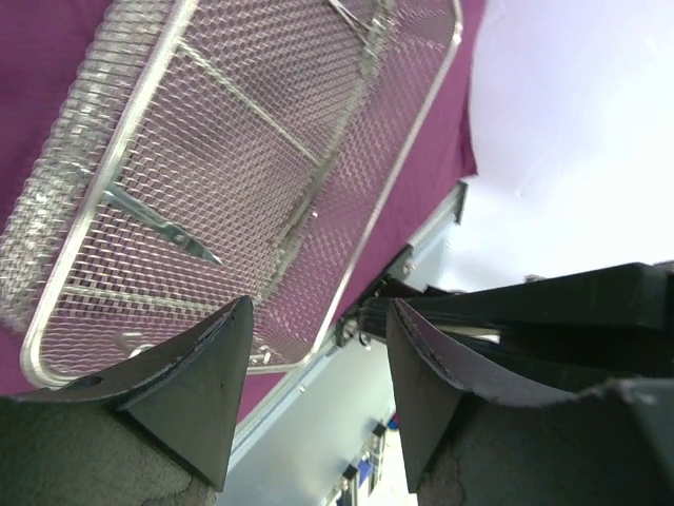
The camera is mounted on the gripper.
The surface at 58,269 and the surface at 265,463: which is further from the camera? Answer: the surface at 265,463
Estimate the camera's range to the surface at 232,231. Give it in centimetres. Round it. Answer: 33 cm
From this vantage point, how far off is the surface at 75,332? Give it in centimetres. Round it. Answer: 23 cm
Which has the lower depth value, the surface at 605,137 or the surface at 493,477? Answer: the surface at 493,477
